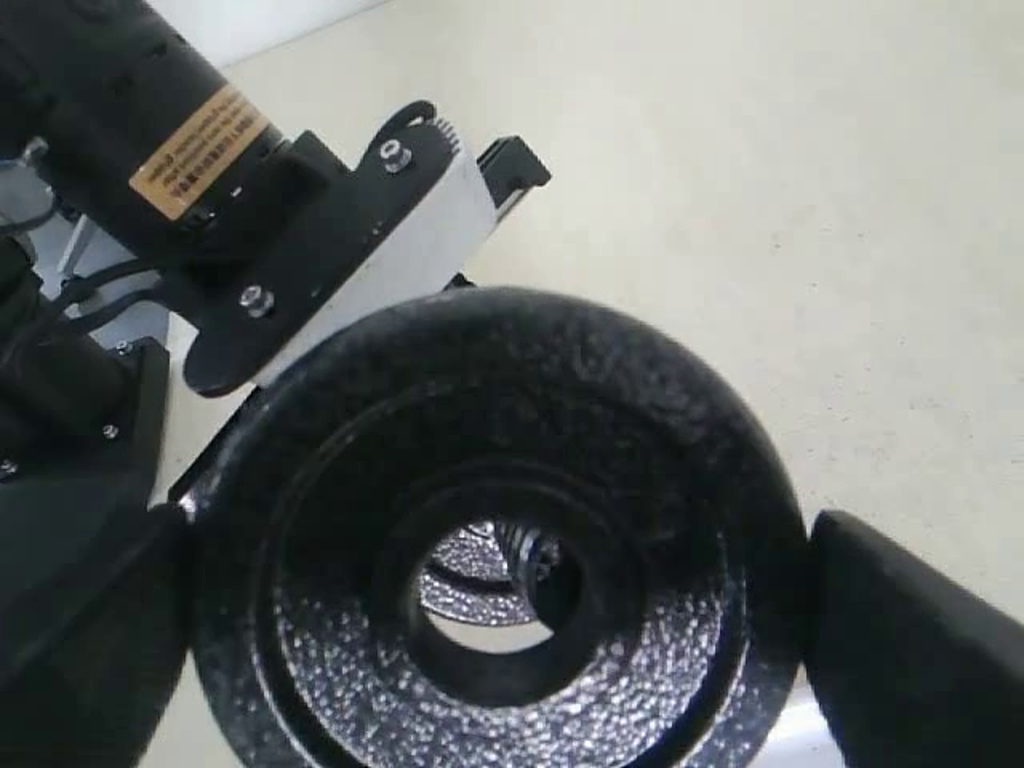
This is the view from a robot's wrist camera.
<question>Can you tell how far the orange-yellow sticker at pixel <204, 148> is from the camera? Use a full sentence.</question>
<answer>Looking through the camera, the orange-yellow sticker at pixel <204, 148> is about 0.184 m away.</answer>
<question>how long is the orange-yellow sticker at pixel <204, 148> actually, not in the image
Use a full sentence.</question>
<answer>The estimated length of the orange-yellow sticker at pixel <204, 148> is 0.035 m.</answer>
